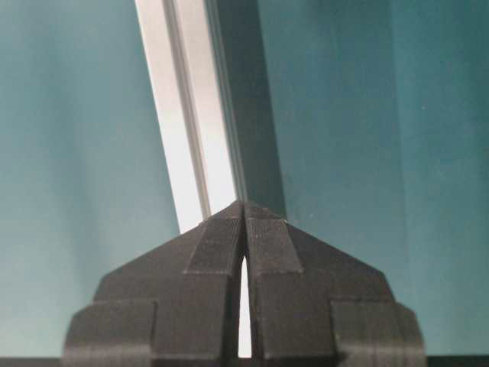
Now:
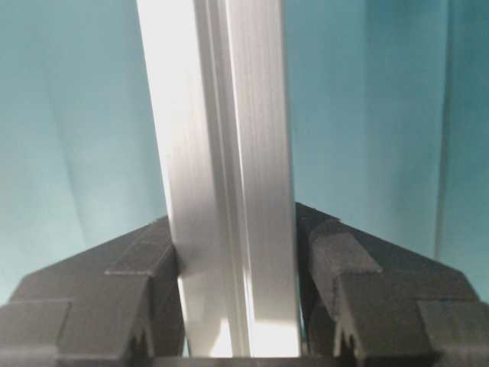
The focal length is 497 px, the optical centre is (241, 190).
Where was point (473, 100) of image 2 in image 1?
out of view
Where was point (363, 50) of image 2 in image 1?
[387, 92]
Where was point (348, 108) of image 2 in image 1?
[372, 179]
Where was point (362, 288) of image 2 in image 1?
on the gripper
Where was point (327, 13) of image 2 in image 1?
[329, 41]
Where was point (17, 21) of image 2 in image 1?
out of view
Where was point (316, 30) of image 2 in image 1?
[315, 67]
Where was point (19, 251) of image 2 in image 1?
out of view
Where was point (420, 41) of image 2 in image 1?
[474, 73]
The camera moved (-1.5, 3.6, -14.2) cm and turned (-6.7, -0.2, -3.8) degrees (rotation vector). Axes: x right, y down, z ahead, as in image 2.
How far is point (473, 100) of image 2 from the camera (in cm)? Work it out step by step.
Match in image 1: out of view, so can't triangulate
Estimated depth ~ 40.2 cm
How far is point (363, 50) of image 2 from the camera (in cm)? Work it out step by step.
Match in image 1: (387, 92)
Lens distortion: small
Corrected for the turn = (387, 92) rotated by (6.7, 0.2, 3.8) degrees = (402, 40)
Shift in x = 402 - 363 = 39 px
Pixels from centre = 402 - 241 = 161 px
Depth = (focal length * move right - pixels from centre * move ahead) / shift = (497 * (-1.5) - 161 * (-14.2)) / 39 = (-745.5 - (-2286.2)) / 39 = 1540.7 / 39 = 39.5 cm
